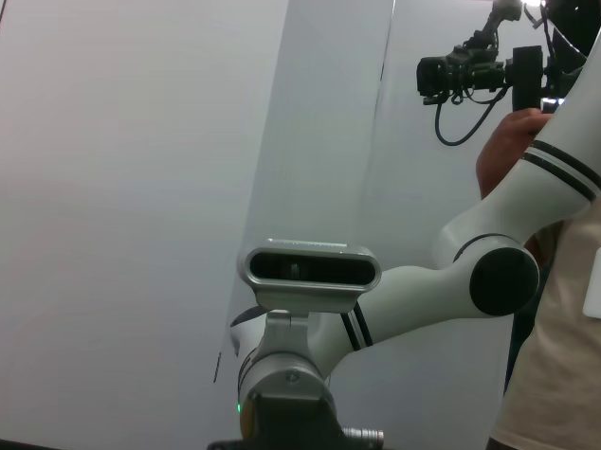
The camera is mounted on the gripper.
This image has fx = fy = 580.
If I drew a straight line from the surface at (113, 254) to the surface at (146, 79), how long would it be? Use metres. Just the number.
0.26

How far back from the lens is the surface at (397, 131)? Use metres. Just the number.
0.91

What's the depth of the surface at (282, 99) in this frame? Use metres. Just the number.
0.89

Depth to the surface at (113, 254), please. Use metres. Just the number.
0.83

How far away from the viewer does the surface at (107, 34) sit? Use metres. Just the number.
0.85

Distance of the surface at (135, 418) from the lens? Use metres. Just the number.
0.82

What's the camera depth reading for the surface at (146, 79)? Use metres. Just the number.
0.85

